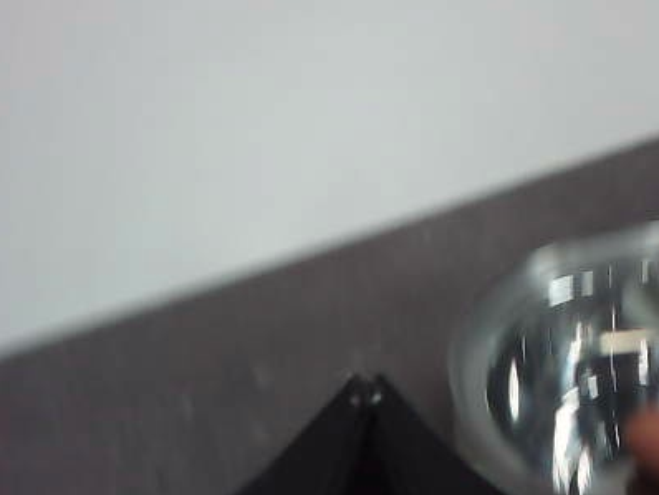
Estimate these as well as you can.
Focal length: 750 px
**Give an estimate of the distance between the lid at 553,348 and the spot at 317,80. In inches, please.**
16.4

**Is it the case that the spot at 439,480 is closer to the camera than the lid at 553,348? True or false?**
True.

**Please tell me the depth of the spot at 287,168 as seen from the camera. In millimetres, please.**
779

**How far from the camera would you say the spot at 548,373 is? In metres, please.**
0.431

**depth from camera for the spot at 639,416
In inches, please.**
17.2

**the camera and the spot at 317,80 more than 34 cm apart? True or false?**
True.

